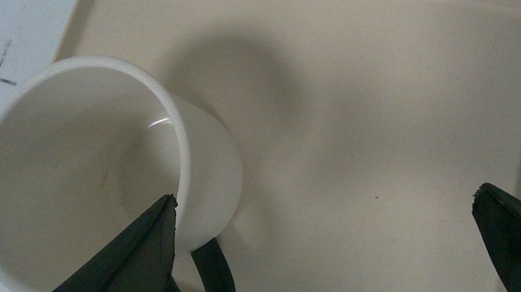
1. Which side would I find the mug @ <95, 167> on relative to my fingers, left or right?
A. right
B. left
B
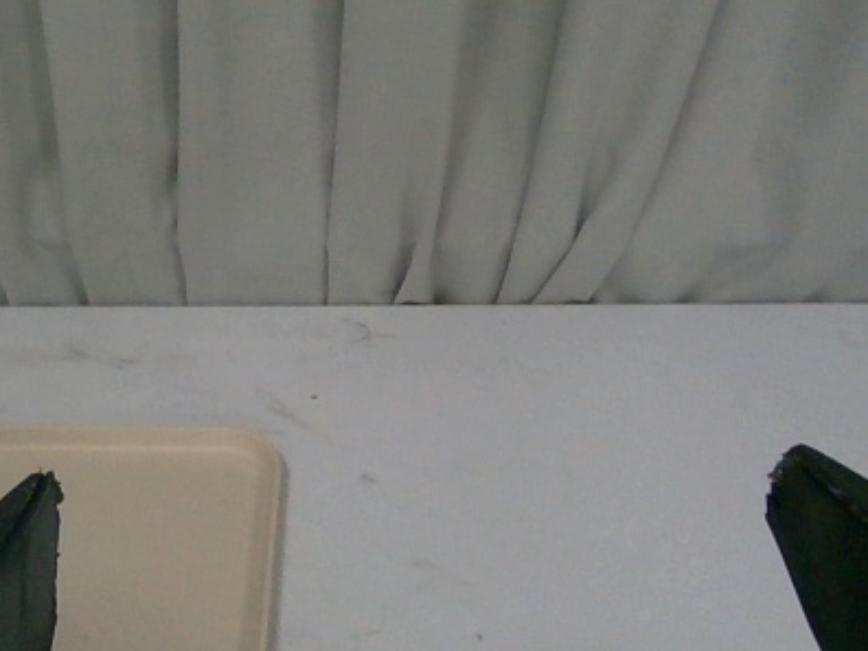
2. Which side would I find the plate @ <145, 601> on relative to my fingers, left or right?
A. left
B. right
A
